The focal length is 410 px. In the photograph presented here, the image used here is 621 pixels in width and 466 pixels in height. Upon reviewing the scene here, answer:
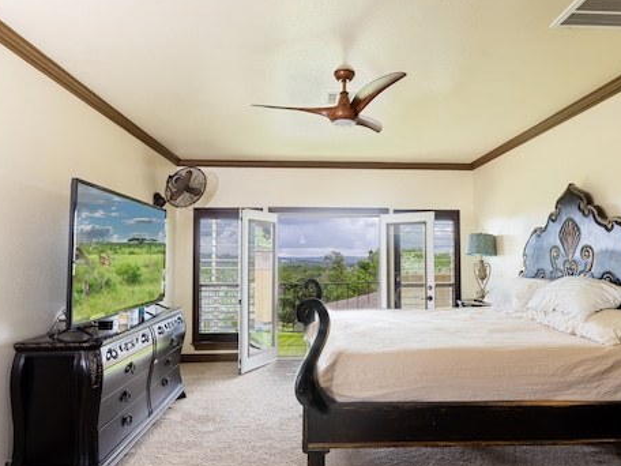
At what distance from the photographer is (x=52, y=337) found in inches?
95.0

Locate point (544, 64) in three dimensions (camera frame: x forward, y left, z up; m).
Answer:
(2.60, -1.52, 1.09)

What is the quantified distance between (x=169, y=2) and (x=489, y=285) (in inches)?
177

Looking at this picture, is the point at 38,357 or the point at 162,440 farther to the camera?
the point at 162,440

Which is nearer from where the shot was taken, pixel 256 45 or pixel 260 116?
pixel 256 45

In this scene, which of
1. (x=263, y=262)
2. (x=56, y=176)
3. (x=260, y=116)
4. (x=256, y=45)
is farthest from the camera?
(x=263, y=262)

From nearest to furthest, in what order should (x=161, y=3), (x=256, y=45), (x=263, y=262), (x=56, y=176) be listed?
(x=161, y=3) < (x=256, y=45) < (x=56, y=176) < (x=263, y=262)

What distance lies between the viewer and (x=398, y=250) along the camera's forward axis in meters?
5.26

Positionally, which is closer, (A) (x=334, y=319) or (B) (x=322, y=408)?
(B) (x=322, y=408)

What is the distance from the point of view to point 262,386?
13.5 ft

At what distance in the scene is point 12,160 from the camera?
8.04 feet

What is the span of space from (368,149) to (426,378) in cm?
312

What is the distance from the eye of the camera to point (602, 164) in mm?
2947

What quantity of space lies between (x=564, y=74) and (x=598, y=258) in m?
1.32

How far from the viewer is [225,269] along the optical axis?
5.31 m

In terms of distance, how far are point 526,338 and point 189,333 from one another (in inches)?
159

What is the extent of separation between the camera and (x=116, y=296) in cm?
284

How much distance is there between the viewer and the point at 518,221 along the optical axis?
422 cm

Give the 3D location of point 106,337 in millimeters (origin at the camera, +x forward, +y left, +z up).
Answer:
(2444, 1195, -616)

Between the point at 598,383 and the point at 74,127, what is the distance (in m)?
3.73

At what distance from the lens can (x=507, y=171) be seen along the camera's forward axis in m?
4.47

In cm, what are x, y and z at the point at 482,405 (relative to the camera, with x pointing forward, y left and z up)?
(206, -90, -90)

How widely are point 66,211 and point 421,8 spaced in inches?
104
